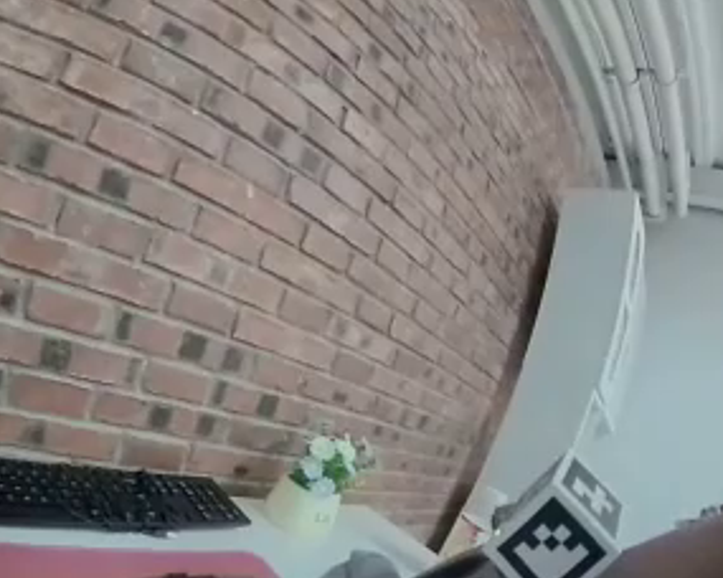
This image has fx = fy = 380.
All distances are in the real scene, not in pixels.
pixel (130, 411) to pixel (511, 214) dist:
123.0 cm.
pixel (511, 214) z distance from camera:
130.3 cm.
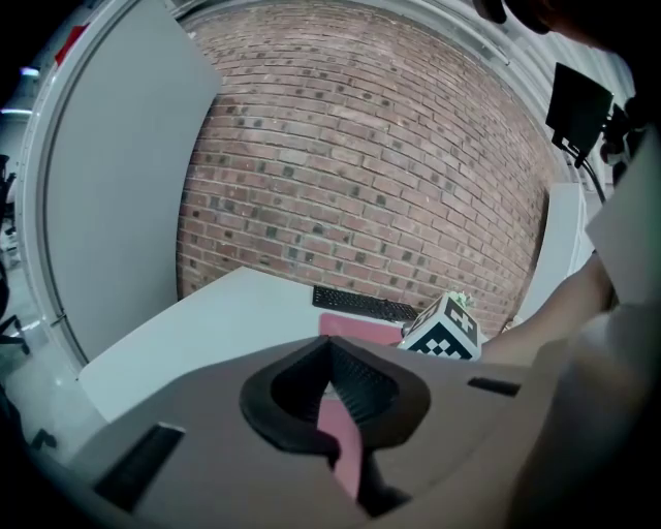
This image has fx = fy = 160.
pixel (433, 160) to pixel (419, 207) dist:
21.7 cm.
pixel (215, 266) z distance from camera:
59.3 cm.
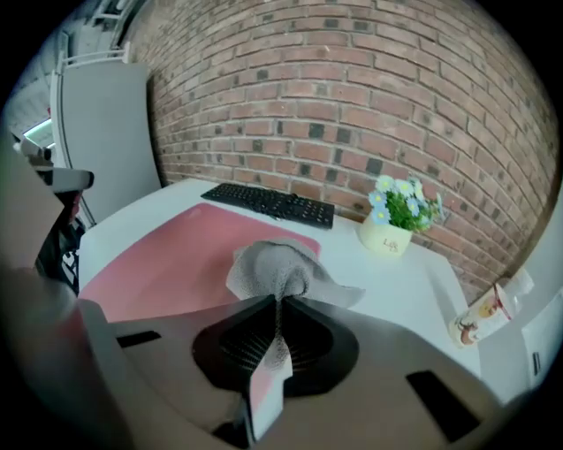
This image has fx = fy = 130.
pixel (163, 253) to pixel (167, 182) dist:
88.0 cm.
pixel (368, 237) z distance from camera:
28.5 cm.
